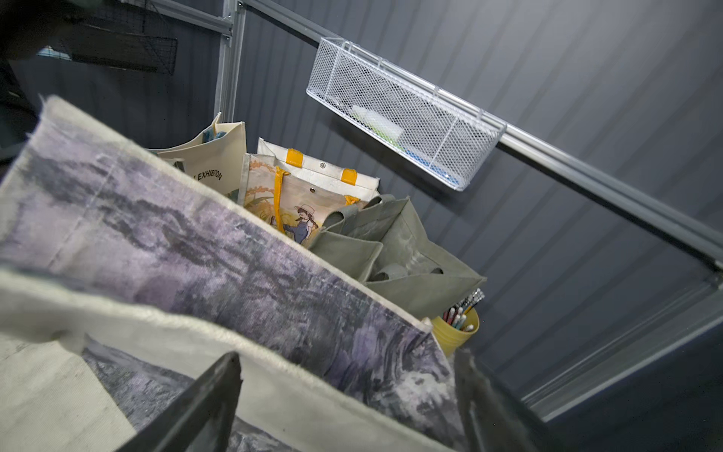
### From where this photo was taken, how far away is pixel column 642, row 429? (in inches) Just the number.
15.1

### In this picture, how far from the camera is pixel column 90, row 31? (in inches) Just the number.
20.2

### Of pixel column 526, row 165 and pixel column 202, row 22, which sits deeper in the scene?
pixel column 202, row 22

